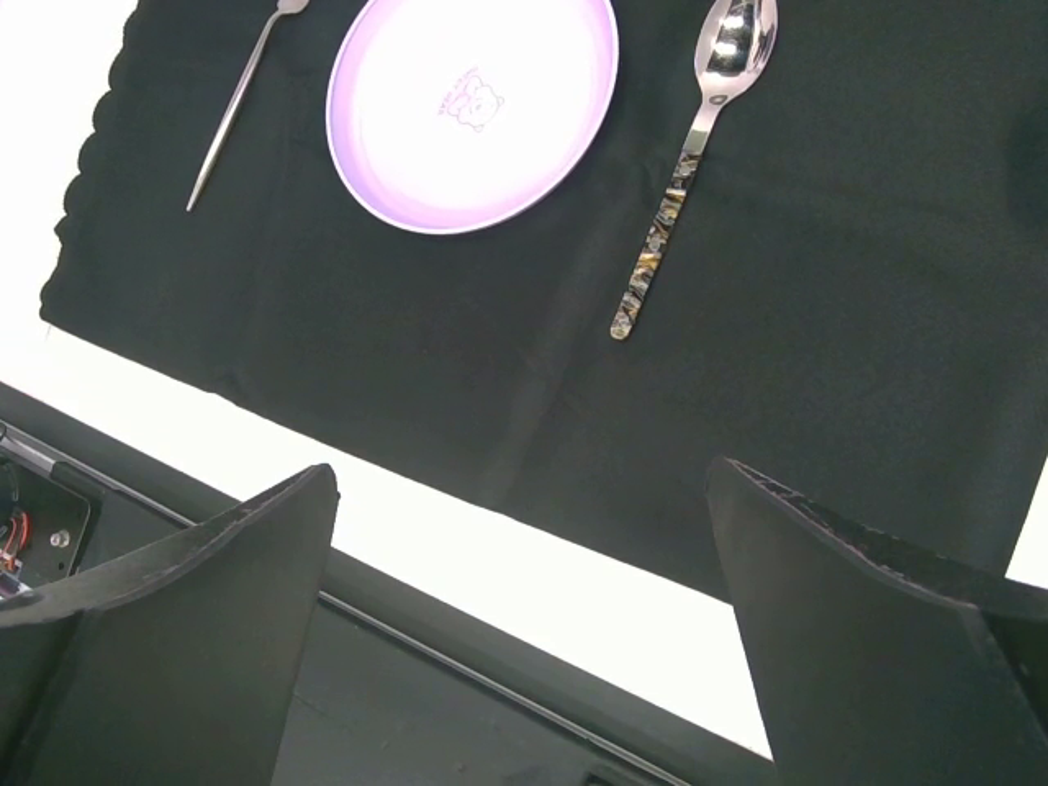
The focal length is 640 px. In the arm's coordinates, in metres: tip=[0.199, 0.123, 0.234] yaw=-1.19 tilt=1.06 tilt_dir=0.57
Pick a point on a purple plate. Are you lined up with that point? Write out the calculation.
Purple plate: pixel (467, 105)
Spot straight below the gripper: (650, 485)
Error right in the picture ~ -0.111 m
Error up in the picture ~ 0.249 m
Picture right, in the arm's axes = (cos(yaw), sin(yaw)) = (cos(-1.19), sin(-1.19)) = (0.372, -0.928)
Picture up, in the arm's axes = (-sin(yaw), cos(yaw)) = (0.928, 0.372)
Move = error right * picture right + error up * picture up = -0.111 * (0.372, -0.928) + 0.249 * (0.928, 0.372) = (0.190, 0.196) m
New position = tip + move = (0.199, 0.123) + (0.190, 0.196) = (0.389, 0.319) m
Length of the move = sqrt(0.190**2 + 0.196**2) = 0.273 m
Lined up (within 0.02 m)? 0.273 >= 0.02, so no
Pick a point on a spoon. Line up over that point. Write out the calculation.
Spoon: pixel (737, 40)
Spot straight below the gripper: (650, 485)
Error right in the picture ~ 0.059 m
Error up in the picture ~ 0.246 m
Picture right, in the arm's axes = (cos(yaw), sin(yaw)) = (cos(-1.19), sin(-1.19)) = (0.372, -0.928)
Picture up, in the arm's axes = (-sin(yaw), cos(yaw)) = (0.928, 0.372)
Move = error right * picture right + error up * picture up = 0.059 * (0.372, -0.928) + 0.246 * (0.928, 0.372) = (0.250, 0.037) m
New position = tip + move = (0.199, 0.123) + (0.250, 0.037) = (0.449, 0.160) m
Length of the move = sqrt(0.250**2 + 0.037**2) = 0.253 m
Lined up before the move (within 0.02 m)? 0.253 >= 0.02, so no
